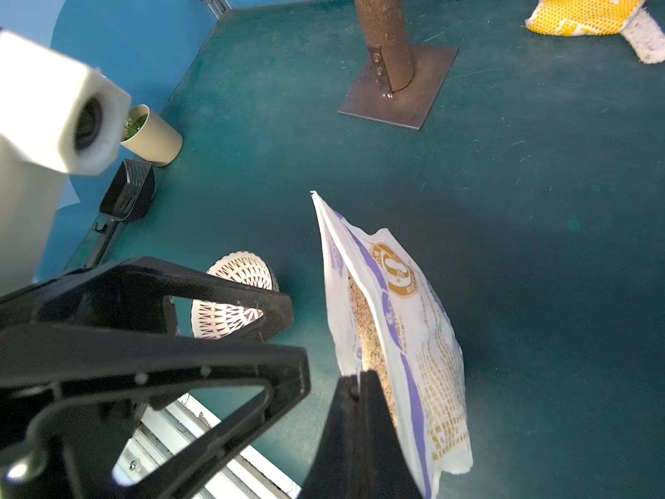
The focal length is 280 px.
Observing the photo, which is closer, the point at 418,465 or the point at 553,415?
the point at 418,465

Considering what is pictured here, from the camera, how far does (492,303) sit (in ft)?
0.941

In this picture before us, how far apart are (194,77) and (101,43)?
0.168m

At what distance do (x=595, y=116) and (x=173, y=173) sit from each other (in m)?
0.671

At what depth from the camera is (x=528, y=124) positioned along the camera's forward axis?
0.333 metres

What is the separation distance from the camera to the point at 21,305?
9.1 cm

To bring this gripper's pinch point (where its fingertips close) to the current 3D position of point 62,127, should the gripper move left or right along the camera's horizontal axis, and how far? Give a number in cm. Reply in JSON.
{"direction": "left", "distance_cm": 8.4}

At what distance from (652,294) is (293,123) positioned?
49.8cm

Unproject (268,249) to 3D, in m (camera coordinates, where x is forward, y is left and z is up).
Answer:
(0.416, 0.093, 0.002)

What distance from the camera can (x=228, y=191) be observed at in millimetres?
488

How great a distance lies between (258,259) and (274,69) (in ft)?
1.344

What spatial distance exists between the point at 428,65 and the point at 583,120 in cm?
22.1

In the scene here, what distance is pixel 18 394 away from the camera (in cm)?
7.3

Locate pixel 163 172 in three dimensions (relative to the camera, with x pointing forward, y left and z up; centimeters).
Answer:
(57.7, 34.1, 14.7)

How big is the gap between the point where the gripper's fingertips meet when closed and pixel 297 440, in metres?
0.266

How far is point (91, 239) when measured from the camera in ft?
1.996

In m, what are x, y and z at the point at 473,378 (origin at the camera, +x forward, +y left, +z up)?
(0.273, -0.139, -0.117)

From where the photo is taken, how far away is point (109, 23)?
0.561 m

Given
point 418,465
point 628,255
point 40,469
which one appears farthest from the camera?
point 628,255

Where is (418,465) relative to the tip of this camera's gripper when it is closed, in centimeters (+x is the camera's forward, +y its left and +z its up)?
(1.0, -2.7, -2.8)

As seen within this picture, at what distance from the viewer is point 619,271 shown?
0.255 meters

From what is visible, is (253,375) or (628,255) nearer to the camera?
(253,375)

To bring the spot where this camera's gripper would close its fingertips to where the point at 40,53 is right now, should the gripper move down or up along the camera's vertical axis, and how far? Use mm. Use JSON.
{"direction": "up", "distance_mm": 99}

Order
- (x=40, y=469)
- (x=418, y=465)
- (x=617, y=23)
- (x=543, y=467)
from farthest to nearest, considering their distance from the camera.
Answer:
1. (x=617, y=23)
2. (x=543, y=467)
3. (x=418, y=465)
4. (x=40, y=469)

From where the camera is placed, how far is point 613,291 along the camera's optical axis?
25.2 cm

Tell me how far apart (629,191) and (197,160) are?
641 millimetres

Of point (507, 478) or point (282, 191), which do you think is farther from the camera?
point (282, 191)
